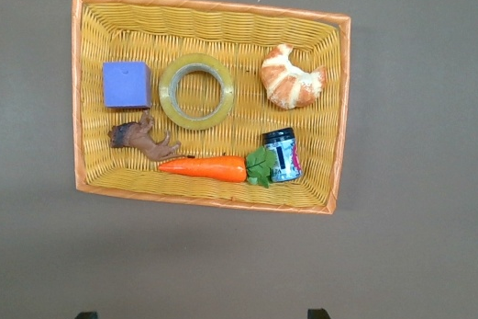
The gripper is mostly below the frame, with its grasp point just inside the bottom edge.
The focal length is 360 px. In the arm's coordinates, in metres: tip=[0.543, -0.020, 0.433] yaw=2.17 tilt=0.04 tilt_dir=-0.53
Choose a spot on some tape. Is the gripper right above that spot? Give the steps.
Tape: pixel (185, 64)
Going straight down, the gripper lands at: (228, 190)
Gap right in the picture ≈ -0.059 m
Gap up in the picture ≈ 0.190 m
Picture right, in the arm's axes = (cos(yaw), sin(yaw)) = (cos(2.17), sin(2.17)) = (-0.564, 0.826)
Picture up, in the arm's axes = (-sin(yaw), cos(yaw)) = (-0.826, -0.564)
Move = gap right * picture right + gap up * picture up = -0.059 * (-0.564, 0.826) + 0.190 * (-0.826, -0.564) = (-0.124, -0.156) m
Target = tip + move = (0.543, -0.020) + (-0.124, -0.156) = (0.419, -0.176) m
Length of the move = sqrt((-0.124)^2 + (-0.156)^2) = 0.199 m
Lined up (within 0.02 m)? 0.199 >= 0.02, so no
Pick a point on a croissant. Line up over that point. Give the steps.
Croissant: pixel (292, 87)
Going straight down, the gripper lands at: (228, 190)
Gap right in the picture ≈ 0.097 m
Gap up in the picture ≈ 0.154 m
Picture right, in the arm's axes = (cos(yaw), sin(yaw)) = (cos(2.17), sin(2.17)) = (-0.564, 0.826)
Picture up, in the arm's axes = (-sin(yaw), cos(yaw)) = (-0.826, -0.564)
Move = gap right * picture right + gap up * picture up = 0.097 * (-0.564, 0.826) + 0.154 * (-0.826, -0.564) = (-0.182, -0.007) m
Target = tip + move = (0.543, -0.020) + (-0.182, -0.007) = (0.361, -0.027) m
Length of the move = sqrt((-0.182)^2 + (-0.007)^2) = 0.182 m
Lined up before the move (within 0.02 m)? 0.182 >= 0.02, so no
